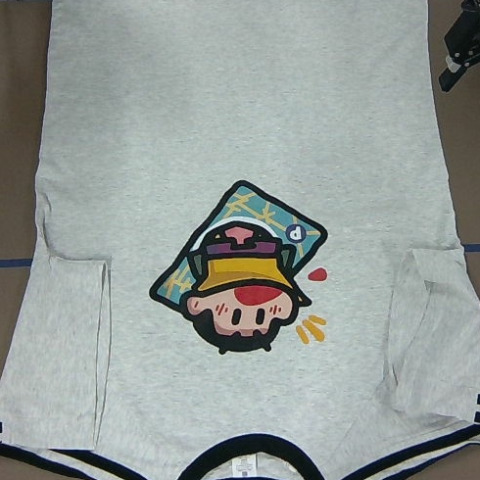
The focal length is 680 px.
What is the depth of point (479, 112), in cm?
93.1
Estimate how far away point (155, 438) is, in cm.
73.8
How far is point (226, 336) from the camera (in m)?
0.789
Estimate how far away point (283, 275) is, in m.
0.821
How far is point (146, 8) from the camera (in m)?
0.975
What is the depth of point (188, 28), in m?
0.965
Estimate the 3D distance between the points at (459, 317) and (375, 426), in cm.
15.7
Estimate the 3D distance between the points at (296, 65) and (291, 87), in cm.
3.9
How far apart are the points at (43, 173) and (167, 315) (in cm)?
24.5
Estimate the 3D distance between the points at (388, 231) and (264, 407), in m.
0.258
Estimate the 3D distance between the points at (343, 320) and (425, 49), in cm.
40.7
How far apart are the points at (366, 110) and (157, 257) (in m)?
0.340
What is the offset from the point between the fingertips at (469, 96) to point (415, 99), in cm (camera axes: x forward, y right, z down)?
17.7, -3.0, -1.4
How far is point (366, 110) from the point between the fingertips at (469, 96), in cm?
19.3
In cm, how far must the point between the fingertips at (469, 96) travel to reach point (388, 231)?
20.2
